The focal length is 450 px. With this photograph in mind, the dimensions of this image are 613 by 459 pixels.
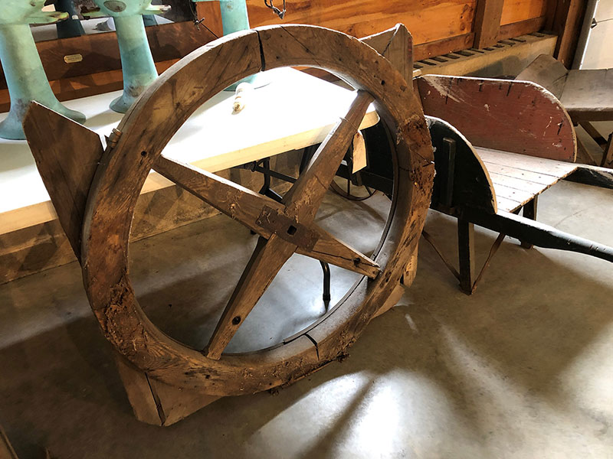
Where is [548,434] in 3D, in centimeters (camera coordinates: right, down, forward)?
(69, 59, 129)

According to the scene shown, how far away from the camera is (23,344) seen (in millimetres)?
1703

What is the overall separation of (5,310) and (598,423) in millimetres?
2200

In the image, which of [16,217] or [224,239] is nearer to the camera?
[16,217]

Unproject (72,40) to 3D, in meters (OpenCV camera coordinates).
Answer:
(-0.89, -0.72, 1.70)

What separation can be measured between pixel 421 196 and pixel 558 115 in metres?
0.77

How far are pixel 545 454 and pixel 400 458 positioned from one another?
0.40 meters

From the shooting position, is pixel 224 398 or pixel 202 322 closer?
pixel 224 398

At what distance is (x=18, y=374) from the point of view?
1.58 metres

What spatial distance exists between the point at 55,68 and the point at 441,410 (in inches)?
72.0

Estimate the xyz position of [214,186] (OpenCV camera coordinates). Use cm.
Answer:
(-21, -10, 102)

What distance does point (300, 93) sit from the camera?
1530 mm

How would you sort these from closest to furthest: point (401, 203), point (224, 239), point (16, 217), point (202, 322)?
point (16, 217)
point (401, 203)
point (202, 322)
point (224, 239)

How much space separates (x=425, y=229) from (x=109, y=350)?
5.02 ft

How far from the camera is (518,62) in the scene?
11.4 feet

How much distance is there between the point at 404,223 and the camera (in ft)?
4.67

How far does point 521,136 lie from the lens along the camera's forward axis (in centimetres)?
192

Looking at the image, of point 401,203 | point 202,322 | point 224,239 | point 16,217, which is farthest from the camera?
point 224,239

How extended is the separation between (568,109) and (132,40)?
7.27ft

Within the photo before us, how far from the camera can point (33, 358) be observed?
164cm

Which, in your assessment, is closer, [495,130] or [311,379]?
[311,379]

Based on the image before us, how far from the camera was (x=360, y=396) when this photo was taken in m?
1.42

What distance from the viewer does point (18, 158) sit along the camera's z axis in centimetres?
115
